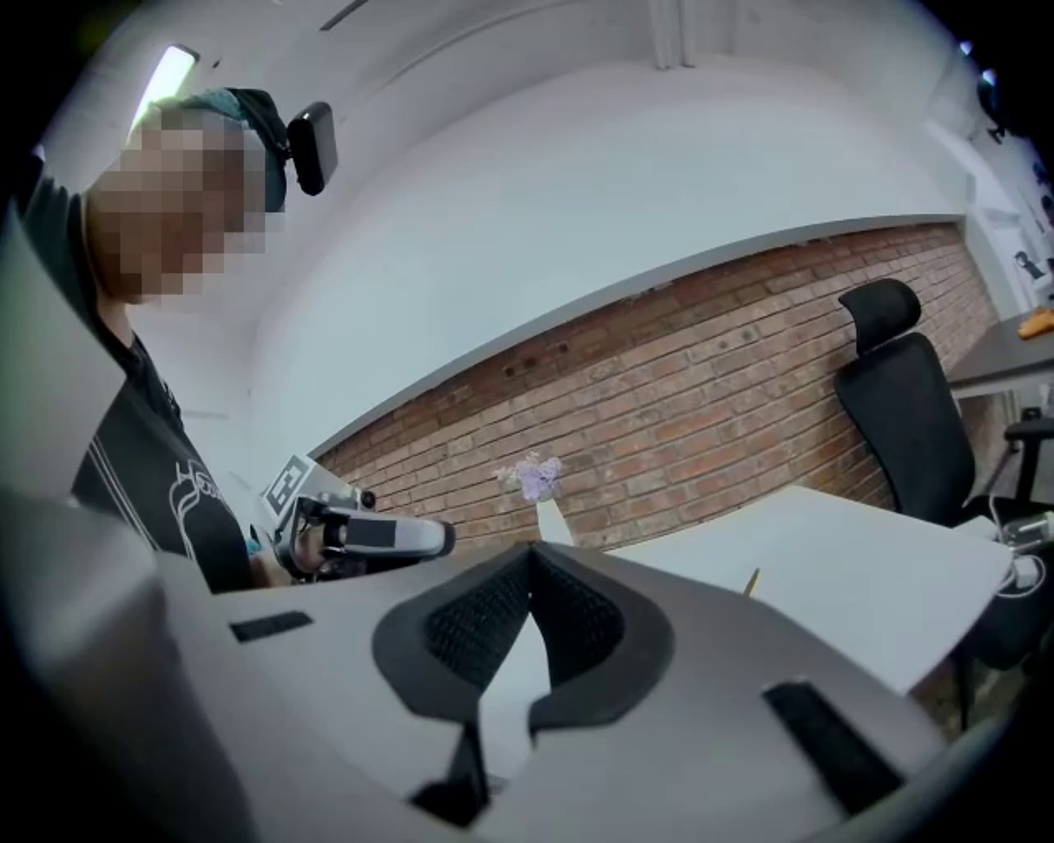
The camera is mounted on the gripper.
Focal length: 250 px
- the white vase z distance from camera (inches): 24.7
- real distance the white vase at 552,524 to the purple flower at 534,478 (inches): 5.6
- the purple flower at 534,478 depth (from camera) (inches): 23.8
